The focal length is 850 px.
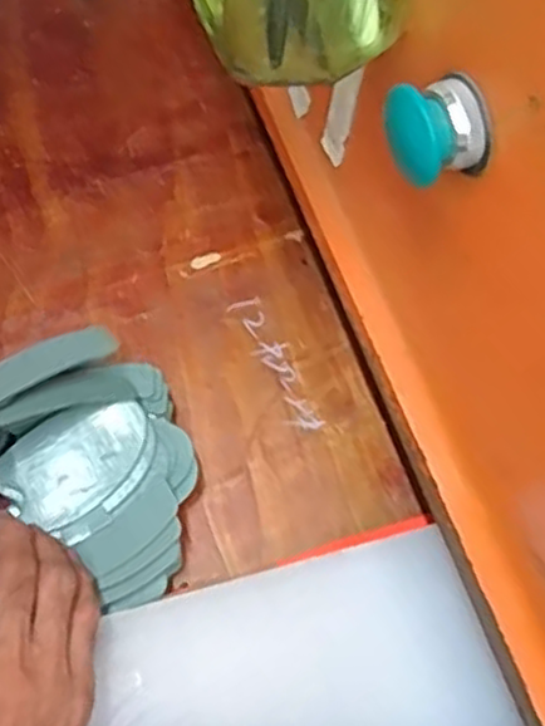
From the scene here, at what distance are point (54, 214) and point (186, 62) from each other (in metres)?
0.162

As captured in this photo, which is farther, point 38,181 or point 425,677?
point 38,181

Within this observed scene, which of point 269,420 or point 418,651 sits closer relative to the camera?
point 418,651

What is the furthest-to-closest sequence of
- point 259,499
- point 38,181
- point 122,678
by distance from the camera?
point 38,181 > point 259,499 > point 122,678

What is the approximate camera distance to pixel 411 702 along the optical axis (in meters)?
0.459

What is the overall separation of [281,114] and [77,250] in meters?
0.179

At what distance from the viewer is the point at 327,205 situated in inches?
18.48

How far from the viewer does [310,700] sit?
457 millimetres

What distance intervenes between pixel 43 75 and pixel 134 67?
71 millimetres

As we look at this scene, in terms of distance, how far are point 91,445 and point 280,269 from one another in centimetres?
18.6

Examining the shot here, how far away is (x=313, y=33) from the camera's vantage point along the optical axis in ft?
0.996

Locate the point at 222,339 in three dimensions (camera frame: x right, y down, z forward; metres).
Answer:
(-0.033, -0.016, 0.563)

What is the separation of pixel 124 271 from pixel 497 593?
0.301 metres

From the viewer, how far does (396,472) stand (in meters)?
0.550

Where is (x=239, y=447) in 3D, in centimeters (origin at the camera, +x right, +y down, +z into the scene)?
(-2.2, 5.1, 54.0)

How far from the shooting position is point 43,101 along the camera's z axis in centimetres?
60.9

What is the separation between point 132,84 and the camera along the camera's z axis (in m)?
0.619

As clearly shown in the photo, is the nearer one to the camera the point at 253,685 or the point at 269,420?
the point at 253,685

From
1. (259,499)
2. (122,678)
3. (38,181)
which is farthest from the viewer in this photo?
(38,181)

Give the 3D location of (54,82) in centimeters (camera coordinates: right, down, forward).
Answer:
(-16.7, -21.5, 61.7)

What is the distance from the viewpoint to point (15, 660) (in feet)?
1.263

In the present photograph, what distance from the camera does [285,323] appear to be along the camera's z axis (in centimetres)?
57.2

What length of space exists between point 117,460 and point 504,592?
0.208m
